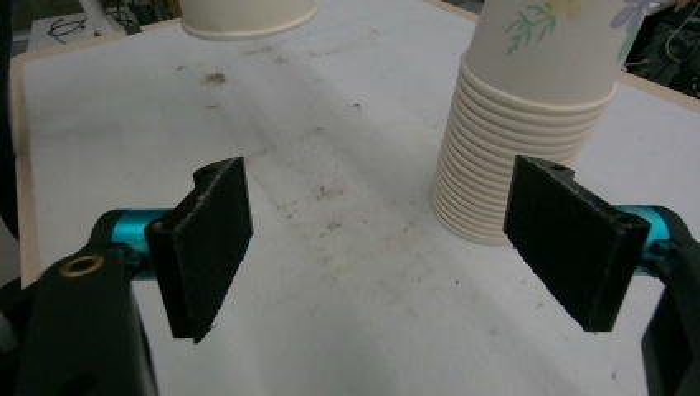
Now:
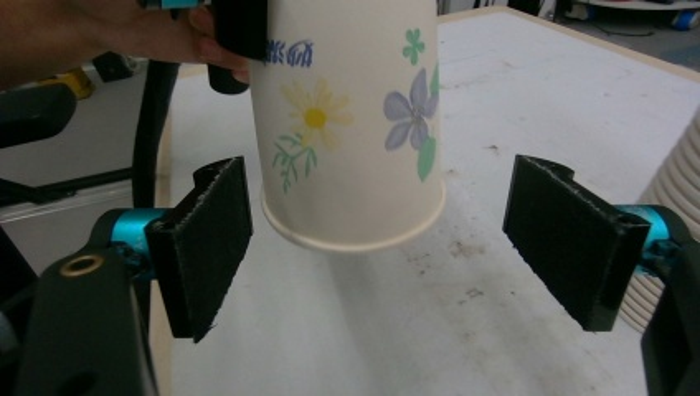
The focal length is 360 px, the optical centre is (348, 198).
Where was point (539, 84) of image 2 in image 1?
[399, 48]
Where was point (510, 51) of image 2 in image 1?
[378, 19]
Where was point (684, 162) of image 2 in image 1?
[457, 95]
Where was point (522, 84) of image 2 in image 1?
[385, 48]
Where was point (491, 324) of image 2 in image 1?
[345, 248]
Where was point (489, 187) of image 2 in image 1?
[351, 139]
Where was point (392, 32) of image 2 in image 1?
moved
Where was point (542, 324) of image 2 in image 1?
[386, 241]
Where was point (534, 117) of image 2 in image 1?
[392, 77]
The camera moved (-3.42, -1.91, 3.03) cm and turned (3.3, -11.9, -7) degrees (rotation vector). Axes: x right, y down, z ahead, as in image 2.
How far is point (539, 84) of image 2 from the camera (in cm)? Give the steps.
Same point in image 1: (399, 48)
Lens distortion: small
With the camera's turn undone = (399, 48) rotated by (-3.3, 11.9, 7) degrees = (494, 76)
Disparity in x = 494 − 539 = -45 px
Pixels from centre = 494 − 348 = 146 px
Depth = (focal length × move right − pixels from centre × move ahead) ÷ disparity = (360 × (-3.42) − 146 × 3.03) ÷ (-45) = (-1231.2 − 442.38) ÷ (-45) = -1673.58 ÷ (-45) = 37.2 cm
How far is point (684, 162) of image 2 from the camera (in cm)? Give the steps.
Same point in image 1: (457, 95)
Lens distortion: small
With the camera's turn undone = (457, 95) rotated by (-3.3, 11.9, 7) degrees = (555, 128)
Disparity in x = 555 − 684 = -129 px
Pixels from centre = 555 − 348 = 207 px
Depth = (focal length × move right − pixels from centre × move ahead) ÷ disparity = (360 × (-3.42) − 207 × 3.03) ÷ (-129) = (-1231.2 − 627.21) ÷ (-129) = -1858.41 ÷ (-129) = 14.4 cm
